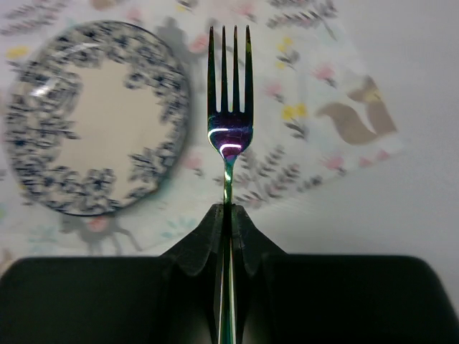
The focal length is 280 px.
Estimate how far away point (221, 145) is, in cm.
14.2
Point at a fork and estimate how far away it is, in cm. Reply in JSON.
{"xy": [230, 128], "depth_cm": 14.0}
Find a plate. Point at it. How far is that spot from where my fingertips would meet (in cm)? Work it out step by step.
Where the fingertips would meet: pixel (227, 210), depth ≈ 14.9 cm
Plate: pixel (96, 121), depth ≈ 30.4 cm
Ahead = object depth - fingertip depth = 30.4 - 14.9 = 15.5 cm
Right of the fingertips ≈ -14.1 cm
Down from the fingertips ≈ -7.4 cm
Total distance = √(ahead² + right² + down²) = √(15.5² + (-14.1)² + (-7.4)²) = 22.2 cm
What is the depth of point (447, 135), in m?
0.255
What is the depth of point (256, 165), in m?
0.277
